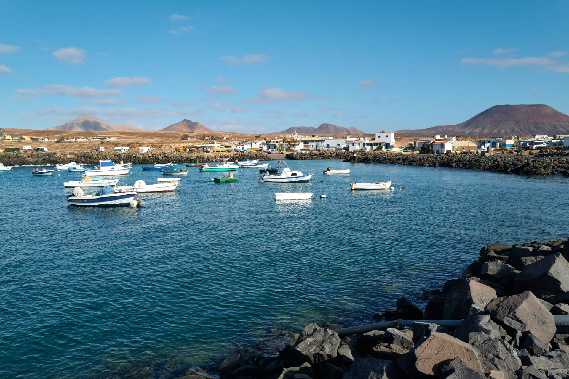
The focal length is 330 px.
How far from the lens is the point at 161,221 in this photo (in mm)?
35062

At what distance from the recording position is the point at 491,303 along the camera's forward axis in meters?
10.4

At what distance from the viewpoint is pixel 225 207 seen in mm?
42375

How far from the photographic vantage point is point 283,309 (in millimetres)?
15820

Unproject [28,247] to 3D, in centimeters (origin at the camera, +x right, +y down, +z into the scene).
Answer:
(-1998, 456, 2603)

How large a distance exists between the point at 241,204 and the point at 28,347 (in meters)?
31.4

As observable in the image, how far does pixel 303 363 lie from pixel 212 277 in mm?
11115

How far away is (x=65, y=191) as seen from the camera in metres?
56.8

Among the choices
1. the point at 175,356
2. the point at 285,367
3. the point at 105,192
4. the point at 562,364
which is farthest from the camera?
the point at 105,192

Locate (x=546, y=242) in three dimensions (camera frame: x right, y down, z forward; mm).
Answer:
(15519, 3158, 19734)

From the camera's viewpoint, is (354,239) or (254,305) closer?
(254,305)

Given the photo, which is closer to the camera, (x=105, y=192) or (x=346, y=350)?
(x=346, y=350)

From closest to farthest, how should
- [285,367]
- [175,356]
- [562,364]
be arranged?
[562,364]
[285,367]
[175,356]

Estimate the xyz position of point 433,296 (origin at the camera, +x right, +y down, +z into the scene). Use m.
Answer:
(7.20, 5.18, 16.11)

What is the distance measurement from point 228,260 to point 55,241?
1600 cm

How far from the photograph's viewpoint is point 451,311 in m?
11.6

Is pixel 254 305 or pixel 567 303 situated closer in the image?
pixel 567 303

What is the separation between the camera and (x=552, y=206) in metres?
36.5

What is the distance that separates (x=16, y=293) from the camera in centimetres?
1823

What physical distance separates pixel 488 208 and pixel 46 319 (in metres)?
40.9

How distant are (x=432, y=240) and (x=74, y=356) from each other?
2419 centimetres

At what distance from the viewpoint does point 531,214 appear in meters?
33.4

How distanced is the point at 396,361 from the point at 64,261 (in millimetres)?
23258
